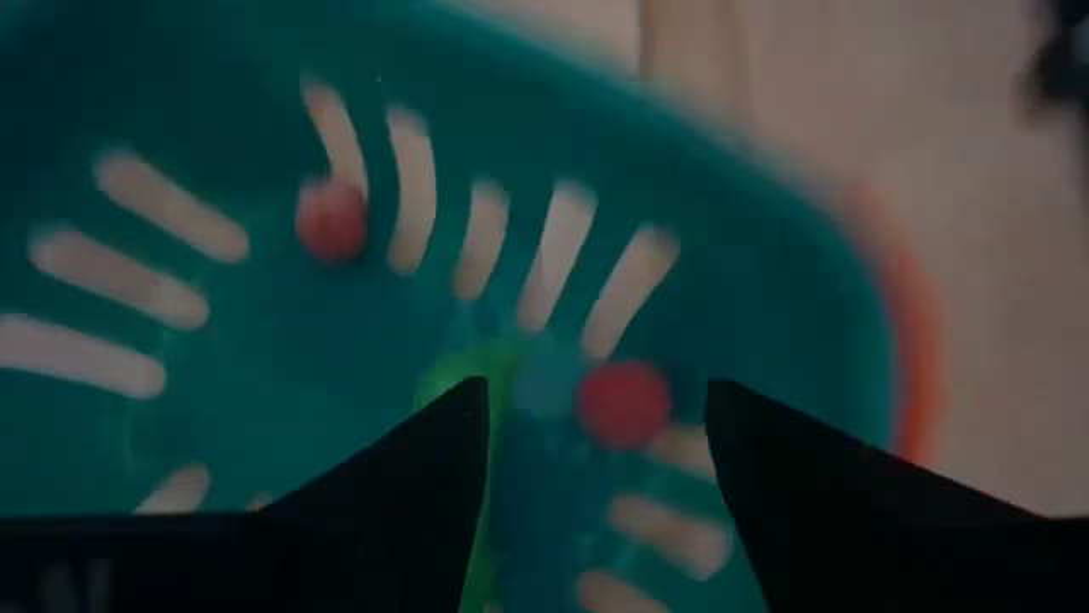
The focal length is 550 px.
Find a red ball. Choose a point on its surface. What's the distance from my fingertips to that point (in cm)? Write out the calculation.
Where the fingertips would meet: at (599, 408), depth ≈ 11.0 cm
Red ball: at (623, 406), depth ≈ 19.6 cm
Forward = object depth − fingertip depth = 19.6 − 11.0 = 8.6 cm
Right of the fingertips ≈ 1.7 cm
Down from the fingertips ≈ 1.4 cm
Straight-line distance = √(forward² + right² + down²) = √(8.6² + 1.7² + 1.4²) = 8.9 cm
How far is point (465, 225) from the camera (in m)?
0.199
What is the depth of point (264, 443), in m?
0.186
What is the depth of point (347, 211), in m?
0.185
